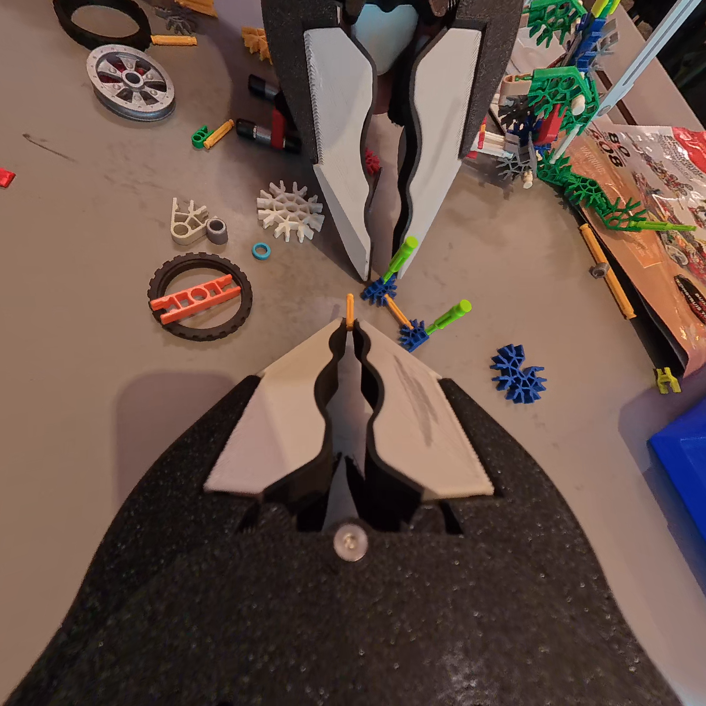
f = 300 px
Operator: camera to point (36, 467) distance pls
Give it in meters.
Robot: 0.111 meters.
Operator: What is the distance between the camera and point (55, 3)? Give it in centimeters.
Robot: 15.9 centimeters.
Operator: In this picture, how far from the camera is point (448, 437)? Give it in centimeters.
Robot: 7.6 centimeters.
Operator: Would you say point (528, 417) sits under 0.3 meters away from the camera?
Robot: Yep.
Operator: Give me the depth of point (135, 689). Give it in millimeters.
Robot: 37 millimeters.
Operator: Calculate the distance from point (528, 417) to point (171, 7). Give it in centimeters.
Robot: 34.7 centimeters.
